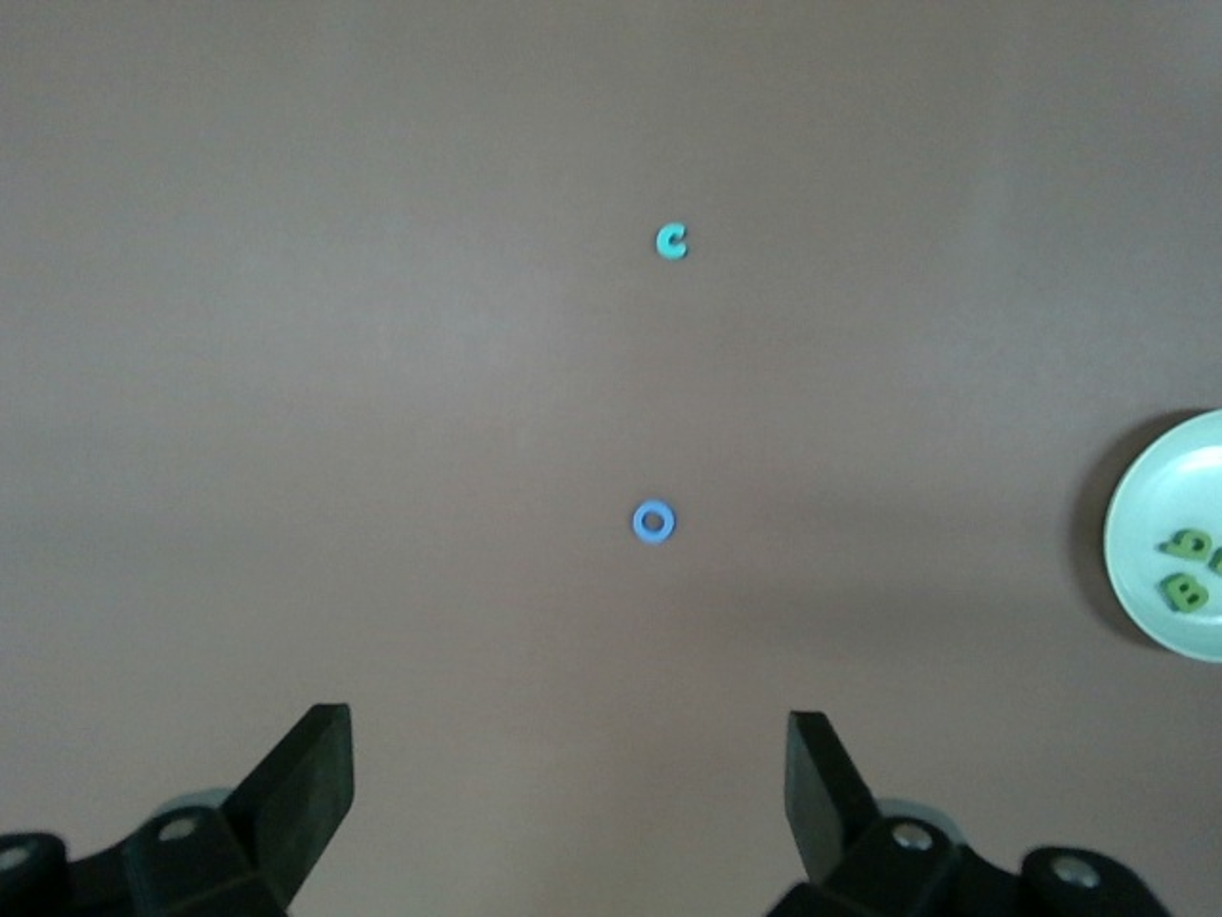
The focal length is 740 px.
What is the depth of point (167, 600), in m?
0.624
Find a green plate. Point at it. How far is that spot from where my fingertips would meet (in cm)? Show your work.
Where the fingertips would meet: at (570, 746), depth ≈ 16.4 cm
Green plate: at (1146, 501), depth ≈ 58.0 cm
Ahead = object depth − fingertip depth = 58.0 − 16.4 = 41.6 cm
Right of the fingertips ≈ 42.9 cm
Down from the fingertips ≈ -3.5 cm
Total distance = √(ahead² + right² + down²) = √(41.6² + 42.9² + (-3.5)²) = 59.9 cm
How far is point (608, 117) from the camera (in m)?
0.573
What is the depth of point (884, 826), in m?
0.108
